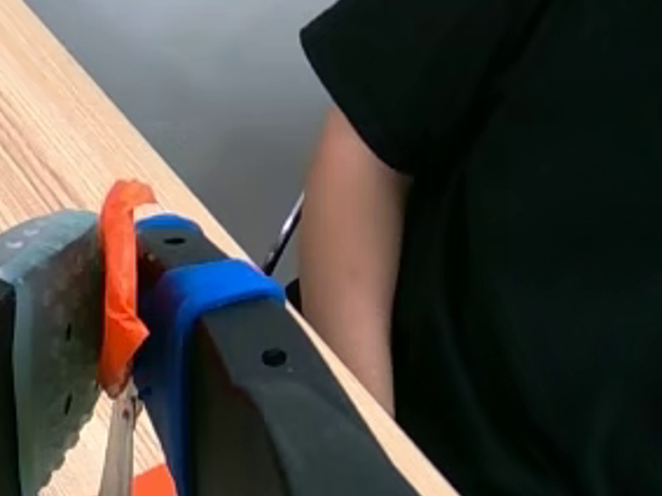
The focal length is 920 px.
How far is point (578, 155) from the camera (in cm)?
61.8
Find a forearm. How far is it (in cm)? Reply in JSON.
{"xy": [354, 193], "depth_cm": 72.7}
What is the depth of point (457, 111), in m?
0.683
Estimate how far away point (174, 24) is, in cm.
92.9
